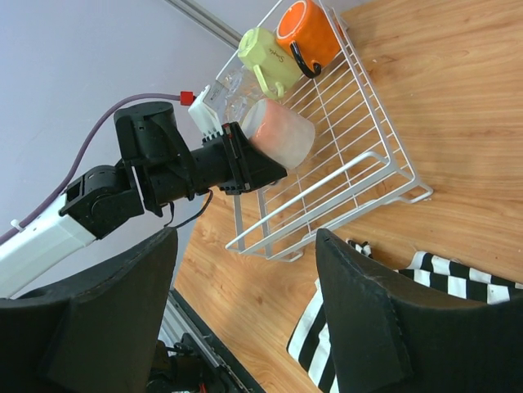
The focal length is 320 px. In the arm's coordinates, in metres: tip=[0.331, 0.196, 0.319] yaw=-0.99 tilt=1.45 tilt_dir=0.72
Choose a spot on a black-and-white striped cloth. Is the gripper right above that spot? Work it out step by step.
Black-and-white striped cloth: at (435, 272)
Spot straight below the gripper: (470, 311)
Offset right in the image ≈ -0.021 m
Offset up in the image ≈ 0.043 m
Image right, in the arm's axes = (cos(yaw), sin(yaw)) = (cos(-0.99), sin(-0.99)) = (0.549, -0.836)
Image up, in the arm's axes = (-sin(yaw), cos(yaw)) = (0.836, 0.549)
Move = offset right × image right + offset up × image up = -0.021 × (0.549, -0.836) + 0.043 × (0.836, 0.549) = (0.024, 0.041) m
New position = tip + move = (0.331, 0.196) + (0.024, 0.041) = (0.355, 0.237) m
Distance to move = √(0.024² + 0.041²) = 0.048 m
Lined up (within 0.02 m)? 0.048 ≥ 0.02, so no
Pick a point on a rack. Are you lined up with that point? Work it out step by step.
Rack: at (358, 172)
Spot straight below the gripper: (470, 311)
Offset right in the image ≈ -0.094 m
Offset up in the image ≈ 0.216 m
Image right, in the arm's axes = (cos(yaw), sin(yaw)) = (cos(-0.99), sin(-0.99)) = (0.549, -0.836)
Image up, in the arm's axes = (-sin(yaw), cos(yaw)) = (0.836, 0.549)
Move = offset right × image right + offset up × image up = -0.094 × (0.549, -0.836) + 0.216 × (0.836, 0.549) = (0.129, 0.197) m
New position = tip + move = (0.331, 0.196) + (0.129, 0.197) = (0.460, 0.393) m
Distance to move = √(0.129² + 0.197²) = 0.235 m
Lined up (within 0.02 m)? 0.235 ≥ 0.02, so no
